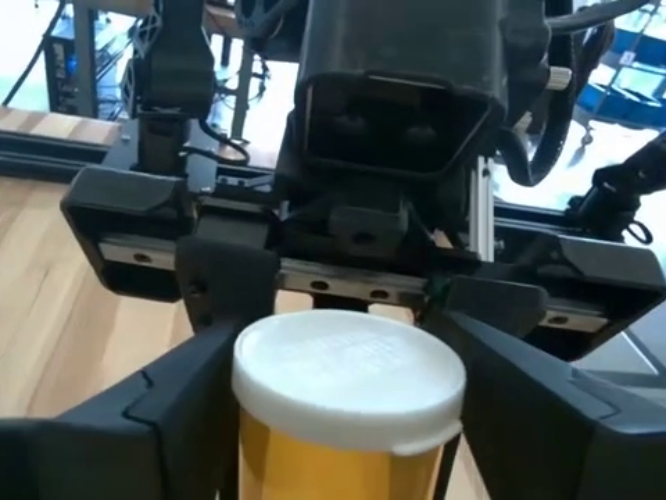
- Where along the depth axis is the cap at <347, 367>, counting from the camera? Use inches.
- Roughly 3.1 in.
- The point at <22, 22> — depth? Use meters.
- Somewhere near 3.402 m.
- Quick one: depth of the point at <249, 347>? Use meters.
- Roughly 0.082 m from the viewpoint.
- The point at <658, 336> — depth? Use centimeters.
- Depth: 206.5 cm.
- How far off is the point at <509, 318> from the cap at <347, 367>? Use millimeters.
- Somewhere around 71 mm.
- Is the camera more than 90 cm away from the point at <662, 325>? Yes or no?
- Yes
